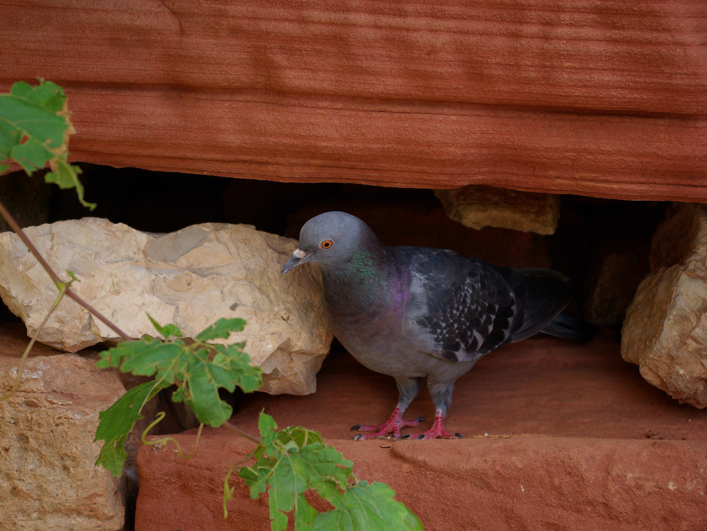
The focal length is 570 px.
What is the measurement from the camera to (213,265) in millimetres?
2952

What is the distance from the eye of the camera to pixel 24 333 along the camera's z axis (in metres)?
2.89

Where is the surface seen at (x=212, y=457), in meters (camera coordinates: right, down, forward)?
(-0.62, 0.84, 2.49)

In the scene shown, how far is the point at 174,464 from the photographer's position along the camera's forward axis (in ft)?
8.17

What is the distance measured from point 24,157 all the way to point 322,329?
2132mm

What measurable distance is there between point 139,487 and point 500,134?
7.65 ft

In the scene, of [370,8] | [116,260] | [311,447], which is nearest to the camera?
[311,447]

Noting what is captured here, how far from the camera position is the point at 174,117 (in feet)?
8.38

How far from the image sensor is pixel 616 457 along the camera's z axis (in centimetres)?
230

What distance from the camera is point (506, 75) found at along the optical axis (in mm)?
2422

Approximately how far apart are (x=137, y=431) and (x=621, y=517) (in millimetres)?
2168

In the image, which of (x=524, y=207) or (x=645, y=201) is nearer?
(x=524, y=207)

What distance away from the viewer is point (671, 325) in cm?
292

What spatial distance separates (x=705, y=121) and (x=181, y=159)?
2.32 m

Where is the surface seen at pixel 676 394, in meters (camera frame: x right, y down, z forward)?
(1.64, 0.66, 2.97)

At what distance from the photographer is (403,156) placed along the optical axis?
2624mm

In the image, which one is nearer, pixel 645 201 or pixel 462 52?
pixel 462 52

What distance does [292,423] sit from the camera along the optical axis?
10.4 ft

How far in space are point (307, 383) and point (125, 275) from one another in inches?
44.3

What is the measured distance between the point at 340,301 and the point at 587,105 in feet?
4.82

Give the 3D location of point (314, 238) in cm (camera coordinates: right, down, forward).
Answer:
(-19, -13, 282)

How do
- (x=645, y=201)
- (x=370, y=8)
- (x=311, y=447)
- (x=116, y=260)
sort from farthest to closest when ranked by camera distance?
(x=645, y=201) → (x=116, y=260) → (x=370, y=8) → (x=311, y=447)

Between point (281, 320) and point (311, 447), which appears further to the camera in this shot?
point (281, 320)
